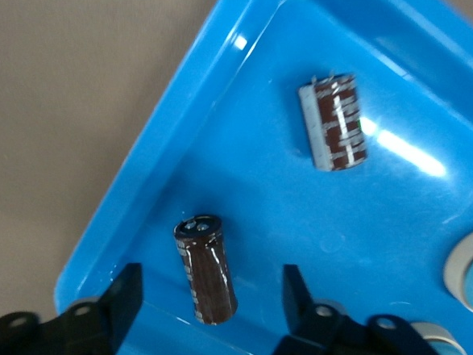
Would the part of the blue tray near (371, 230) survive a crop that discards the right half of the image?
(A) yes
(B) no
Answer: B
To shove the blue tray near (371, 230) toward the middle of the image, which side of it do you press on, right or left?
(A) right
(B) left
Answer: A
